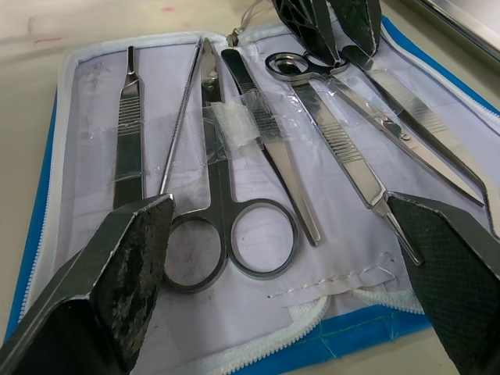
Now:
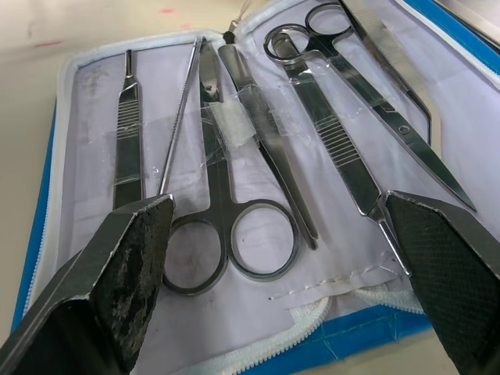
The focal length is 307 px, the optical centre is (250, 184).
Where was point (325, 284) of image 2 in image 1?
[324, 283]
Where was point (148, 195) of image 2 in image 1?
[148, 194]
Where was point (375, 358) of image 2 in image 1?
[373, 356]
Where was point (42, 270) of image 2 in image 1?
[41, 265]
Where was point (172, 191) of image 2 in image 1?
[172, 189]
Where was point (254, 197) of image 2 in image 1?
[254, 196]
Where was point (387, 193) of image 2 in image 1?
[388, 194]
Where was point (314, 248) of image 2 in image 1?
[313, 247]
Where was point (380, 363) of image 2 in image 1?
[379, 361]
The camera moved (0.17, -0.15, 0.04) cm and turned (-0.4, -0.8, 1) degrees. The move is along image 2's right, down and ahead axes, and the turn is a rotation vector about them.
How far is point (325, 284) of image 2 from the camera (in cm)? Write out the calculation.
In image 1: (324, 283)
Lens distortion: small
Corrected for the turn = (324, 283) rotated by (0.4, 0.8, -1) degrees = (330, 280)
Shift in x = 330 - 325 = 5 px, too small to triangulate
Estimated depth: about 8.8 cm
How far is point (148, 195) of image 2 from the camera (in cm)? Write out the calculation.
In image 1: (148, 194)
Lens distortion: small
Corrected for the turn = (148, 194) rotated by (0.4, 0.8, -1) degrees = (153, 194)
Shift in x = 153 - 148 = 5 px, too small to triangulate
Estimated depth: about 10.8 cm
